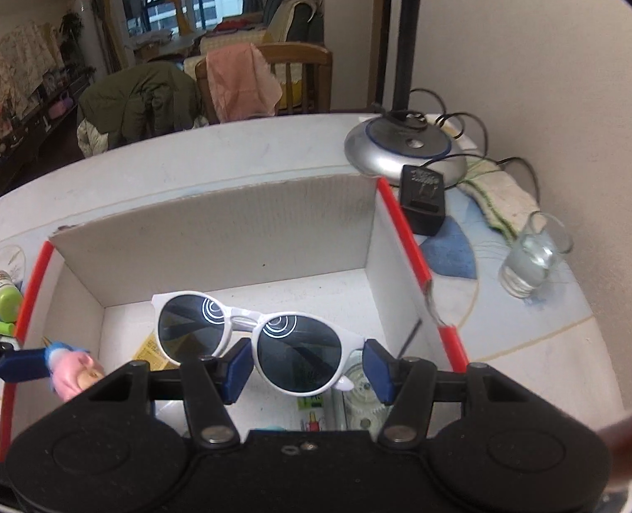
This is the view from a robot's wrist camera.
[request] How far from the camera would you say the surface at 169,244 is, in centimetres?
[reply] About 22.6 cm.
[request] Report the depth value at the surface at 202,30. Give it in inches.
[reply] About 125.1 in.
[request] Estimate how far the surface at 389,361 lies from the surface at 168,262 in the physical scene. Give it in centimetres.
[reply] About 20.6 cm.
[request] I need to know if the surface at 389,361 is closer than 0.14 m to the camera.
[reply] Yes.
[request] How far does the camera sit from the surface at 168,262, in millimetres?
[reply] About 239 mm.
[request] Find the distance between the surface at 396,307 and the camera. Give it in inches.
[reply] About 8.4 in.
